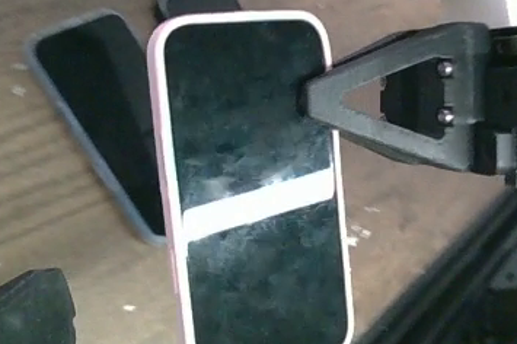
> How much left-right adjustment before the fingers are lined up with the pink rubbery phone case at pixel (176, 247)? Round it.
6 centimetres to the left
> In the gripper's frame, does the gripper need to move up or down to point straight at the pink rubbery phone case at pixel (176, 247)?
down
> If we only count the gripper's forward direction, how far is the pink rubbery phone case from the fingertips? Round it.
9 centimetres
